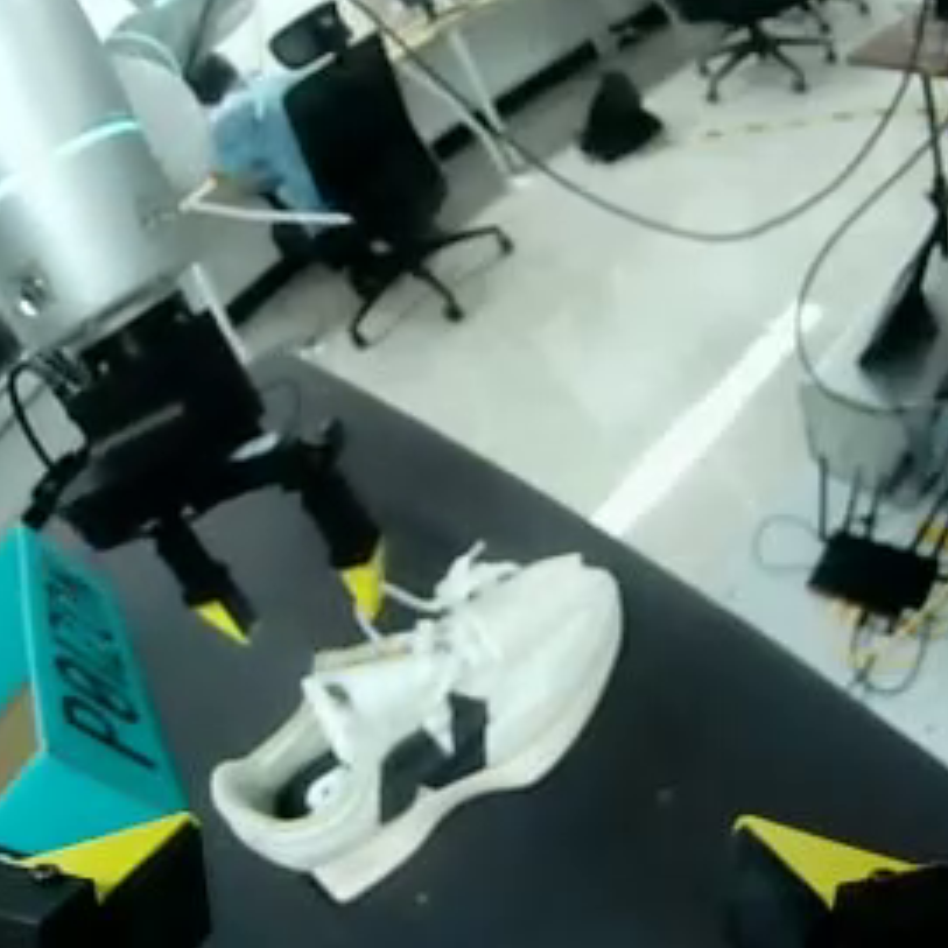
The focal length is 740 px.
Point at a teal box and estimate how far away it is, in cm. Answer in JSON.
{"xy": [43, 634], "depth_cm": 58.6}
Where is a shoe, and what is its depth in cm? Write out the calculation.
Position in the image: (418, 722)
Opposite edges: (268, 856), (600, 571)
Apparent size = sqrt((600 - 268)^2 + (856 - 571)^2) = 438 px
True size: about 27.0 cm
Distance from the camera = focal length * true size / apparent size = 740 * 27.0 / 438 = 45.6 cm
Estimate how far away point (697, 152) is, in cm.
238.7
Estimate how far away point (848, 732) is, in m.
0.38
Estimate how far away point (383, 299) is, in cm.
273.1
